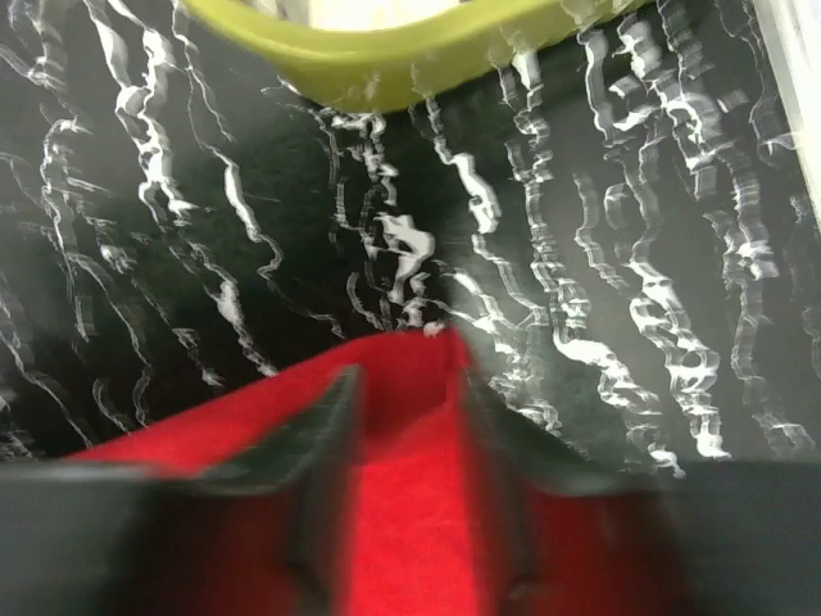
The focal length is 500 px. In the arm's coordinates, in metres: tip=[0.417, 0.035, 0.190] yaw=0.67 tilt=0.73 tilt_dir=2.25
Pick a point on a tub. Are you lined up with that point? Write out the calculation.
Tub: pixel (385, 58)
Spot straight below the gripper: (416, 302)
Error right in the image ≈ -0.008 m
Error up in the image ≈ 0.098 m
Image right, in the arm's axes = (cos(yaw), sin(yaw)) = (cos(0.67), sin(0.67)) = (0.784, 0.621)
Image up, in the arm's axes = (-sin(yaw), cos(yaw)) = (-0.621, 0.784)
Move = error right × image right + error up × image up = -0.008 × (0.784, 0.621) + 0.098 × (-0.621, 0.784) = (-0.067, 0.072) m
Goal = tip + move = (0.417, 0.035) + (-0.067, 0.072) = (0.350, 0.107) m
Length of the move = √((-0.067)² + 0.072²) = 0.098 m
Lined up (within 0.02 m)? 0.098 ≥ 0.02, so no
